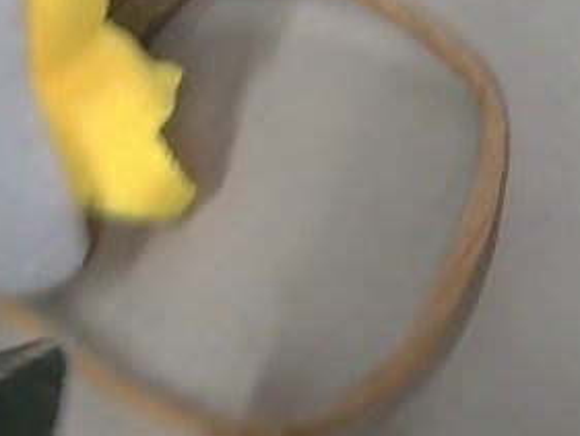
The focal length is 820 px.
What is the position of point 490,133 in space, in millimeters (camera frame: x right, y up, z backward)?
(31, 13, -127)

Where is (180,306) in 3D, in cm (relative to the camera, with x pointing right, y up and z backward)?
(-1.9, -1.5, -13.9)

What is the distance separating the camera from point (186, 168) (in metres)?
0.157

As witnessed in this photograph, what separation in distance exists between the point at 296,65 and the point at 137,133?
1.45 inches

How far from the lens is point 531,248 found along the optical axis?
11.6 centimetres

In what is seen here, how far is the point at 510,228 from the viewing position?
4.66 inches

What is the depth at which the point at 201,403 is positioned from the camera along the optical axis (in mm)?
125

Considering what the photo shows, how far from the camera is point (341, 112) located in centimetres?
14.6

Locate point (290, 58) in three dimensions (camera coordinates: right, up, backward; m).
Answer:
(0.000, 0.031, -0.160)

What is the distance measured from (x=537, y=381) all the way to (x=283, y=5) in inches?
3.79

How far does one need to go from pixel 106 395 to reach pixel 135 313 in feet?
0.052

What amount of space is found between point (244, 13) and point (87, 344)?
7.6 centimetres

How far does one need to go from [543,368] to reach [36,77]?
3.48 inches

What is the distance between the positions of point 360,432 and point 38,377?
0.147 ft

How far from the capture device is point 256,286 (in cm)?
13.4

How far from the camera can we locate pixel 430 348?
0.372ft

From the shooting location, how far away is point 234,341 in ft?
0.424

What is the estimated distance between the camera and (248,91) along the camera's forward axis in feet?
0.525
